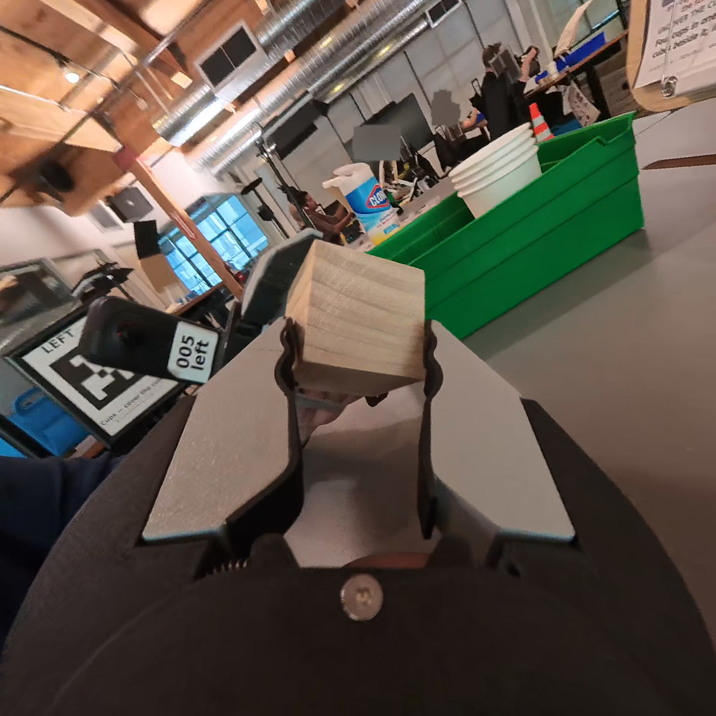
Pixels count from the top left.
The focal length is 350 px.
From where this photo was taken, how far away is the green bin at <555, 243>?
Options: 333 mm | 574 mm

333 mm

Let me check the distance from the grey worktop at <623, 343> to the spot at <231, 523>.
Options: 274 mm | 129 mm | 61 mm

274 mm

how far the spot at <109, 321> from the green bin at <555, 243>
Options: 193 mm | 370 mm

370 mm

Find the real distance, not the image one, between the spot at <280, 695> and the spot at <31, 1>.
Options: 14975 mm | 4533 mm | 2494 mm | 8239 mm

4533 mm

